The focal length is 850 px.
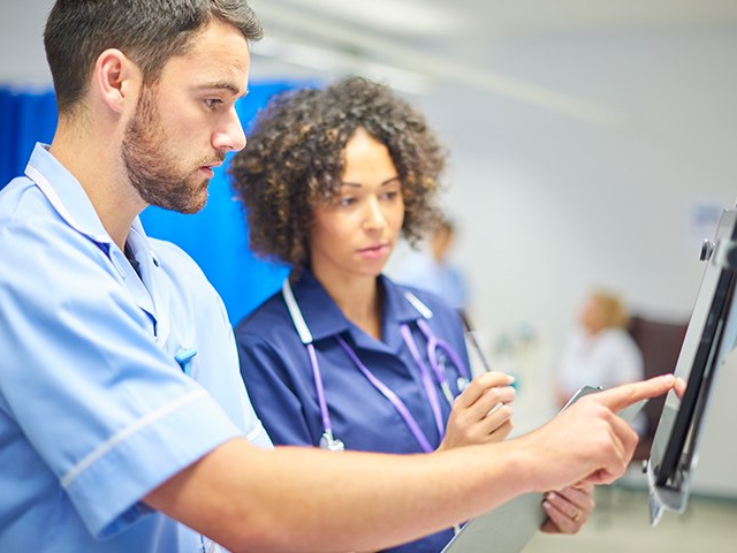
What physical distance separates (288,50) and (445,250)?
2159mm

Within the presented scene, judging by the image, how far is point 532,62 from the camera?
6541 mm

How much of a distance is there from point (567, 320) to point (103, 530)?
583 centimetres

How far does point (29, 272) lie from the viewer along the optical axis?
85 centimetres

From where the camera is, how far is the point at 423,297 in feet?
5.59

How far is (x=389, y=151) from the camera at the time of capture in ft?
5.32

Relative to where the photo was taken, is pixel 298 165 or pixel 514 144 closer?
pixel 298 165

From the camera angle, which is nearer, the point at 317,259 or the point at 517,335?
the point at 317,259

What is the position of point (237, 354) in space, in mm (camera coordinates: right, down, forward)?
(-205, 122, 1334)

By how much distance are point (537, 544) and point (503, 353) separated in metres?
1.02

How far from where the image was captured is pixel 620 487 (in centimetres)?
537

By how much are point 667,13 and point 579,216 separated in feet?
5.03

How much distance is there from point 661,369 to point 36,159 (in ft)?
16.3

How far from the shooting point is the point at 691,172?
596 centimetres

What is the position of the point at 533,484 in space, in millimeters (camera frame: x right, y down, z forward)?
(172, 216, 887)

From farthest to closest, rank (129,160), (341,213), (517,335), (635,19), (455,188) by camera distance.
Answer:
(455,188) > (635,19) > (517,335) > (341,213) > (129,160)

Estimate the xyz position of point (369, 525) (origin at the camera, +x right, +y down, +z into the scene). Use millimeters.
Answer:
(1, 247, 844)

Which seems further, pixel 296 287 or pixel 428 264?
pixel 428 264

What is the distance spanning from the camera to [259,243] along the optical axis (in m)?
1.65

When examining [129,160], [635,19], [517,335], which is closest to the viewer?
[129,160]

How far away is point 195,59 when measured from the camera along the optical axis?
3.20 ft

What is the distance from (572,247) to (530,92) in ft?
6.48

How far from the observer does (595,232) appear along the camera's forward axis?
6.30m
